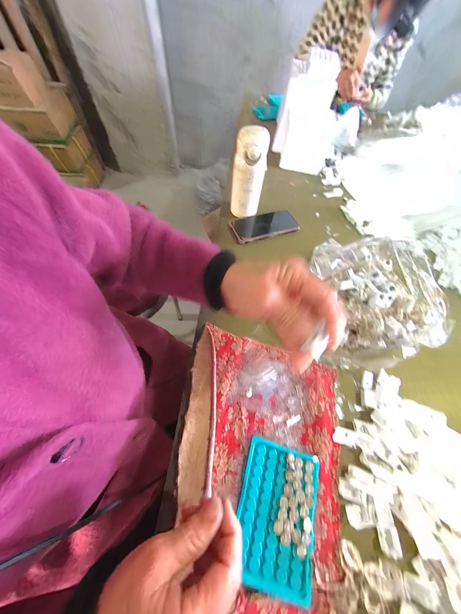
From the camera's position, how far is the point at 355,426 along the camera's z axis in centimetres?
29.9

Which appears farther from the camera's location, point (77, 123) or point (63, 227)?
point (77, 123)

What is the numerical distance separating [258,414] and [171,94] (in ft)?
6.545

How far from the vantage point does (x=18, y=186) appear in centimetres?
13.8

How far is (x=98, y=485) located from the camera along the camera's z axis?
248 mm

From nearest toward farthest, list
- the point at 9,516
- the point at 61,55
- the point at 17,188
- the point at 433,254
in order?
the point at 17,188 → the point at 9,516 → the point at 433,254 → the point at 61,55

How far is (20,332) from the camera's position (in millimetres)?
151

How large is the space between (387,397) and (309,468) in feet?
0.561

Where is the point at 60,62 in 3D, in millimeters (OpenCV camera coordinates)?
(-1070, -1535, 1246)

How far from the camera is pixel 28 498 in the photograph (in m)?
0.183

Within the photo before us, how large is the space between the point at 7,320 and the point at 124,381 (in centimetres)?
14.7

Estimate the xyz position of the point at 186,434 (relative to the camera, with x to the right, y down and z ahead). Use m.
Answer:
(-0.061, 0.177, 0.275)

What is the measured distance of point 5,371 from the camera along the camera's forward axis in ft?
0.487

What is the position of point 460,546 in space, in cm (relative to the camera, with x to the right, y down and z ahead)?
(26.8, 27.9, 23.0)

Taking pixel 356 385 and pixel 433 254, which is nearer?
pixel 356 385

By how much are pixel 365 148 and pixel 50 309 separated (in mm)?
1018

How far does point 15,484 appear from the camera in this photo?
143 mm

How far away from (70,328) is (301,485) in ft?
1.067

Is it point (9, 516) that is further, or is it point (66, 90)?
point (66, 90)

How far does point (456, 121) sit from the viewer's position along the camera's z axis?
2.589ft

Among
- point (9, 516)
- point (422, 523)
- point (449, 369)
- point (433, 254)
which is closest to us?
point (9, 516)

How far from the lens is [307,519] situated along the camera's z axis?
239 millimetres

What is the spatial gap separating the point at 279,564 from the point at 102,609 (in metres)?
0.182
